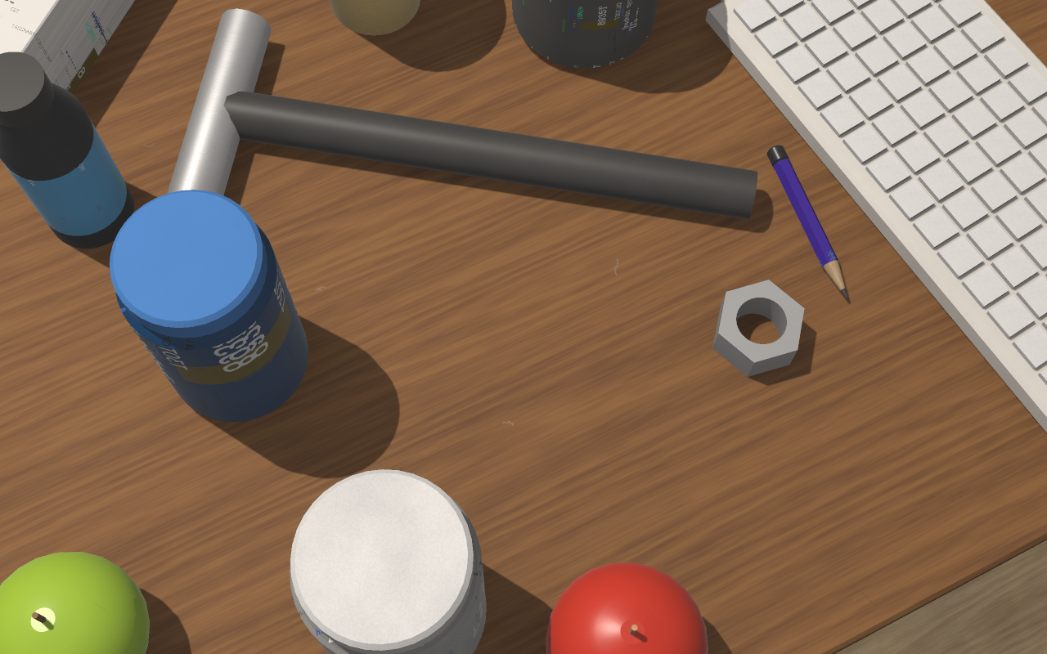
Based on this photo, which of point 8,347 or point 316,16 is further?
point 316,16

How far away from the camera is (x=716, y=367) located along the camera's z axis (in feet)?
2.162

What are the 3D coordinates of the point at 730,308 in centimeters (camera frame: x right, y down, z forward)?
(10.0, -0.9, 64.9)

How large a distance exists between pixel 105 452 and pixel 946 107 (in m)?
0.458

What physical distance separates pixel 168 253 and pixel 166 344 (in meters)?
0.038

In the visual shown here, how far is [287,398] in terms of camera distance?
0.643 metres

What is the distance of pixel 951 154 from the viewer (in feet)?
2.259

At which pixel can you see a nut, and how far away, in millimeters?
[769,307], 659 millimeters

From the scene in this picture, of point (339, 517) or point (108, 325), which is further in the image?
point (108, 325)

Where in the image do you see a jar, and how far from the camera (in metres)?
(388,568), 0.504 metres

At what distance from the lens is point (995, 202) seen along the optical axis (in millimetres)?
675

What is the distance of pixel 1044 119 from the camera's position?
69.4 centimetres

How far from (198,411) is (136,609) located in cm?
10.6

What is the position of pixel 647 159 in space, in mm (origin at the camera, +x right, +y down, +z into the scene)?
(62, -84, 674)

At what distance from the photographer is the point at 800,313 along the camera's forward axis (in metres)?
0.648

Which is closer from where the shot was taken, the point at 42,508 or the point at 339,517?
the point at 339,517

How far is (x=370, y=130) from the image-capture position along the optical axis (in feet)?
2.227

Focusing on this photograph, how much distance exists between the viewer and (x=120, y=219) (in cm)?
67.5

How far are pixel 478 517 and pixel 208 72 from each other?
10.64 inches
